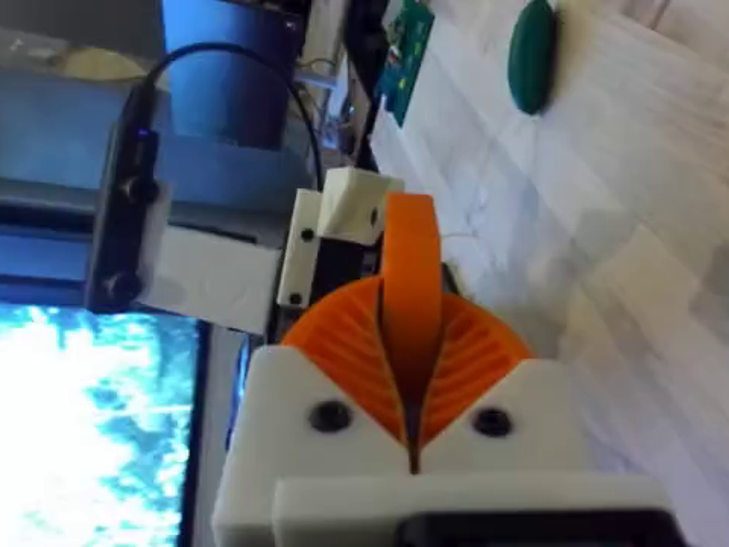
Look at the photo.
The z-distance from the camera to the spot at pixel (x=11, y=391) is 3.020 metres.
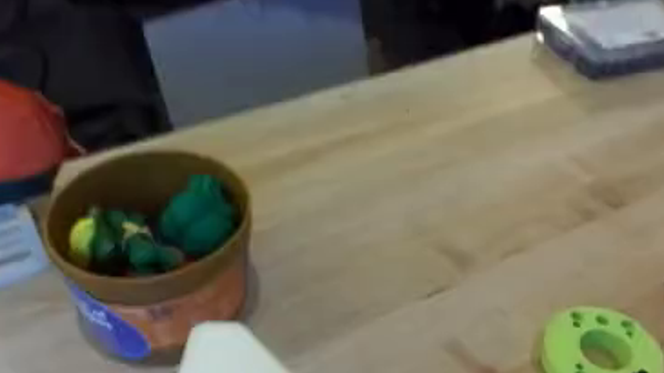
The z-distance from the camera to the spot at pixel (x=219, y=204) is 0.490 metres.
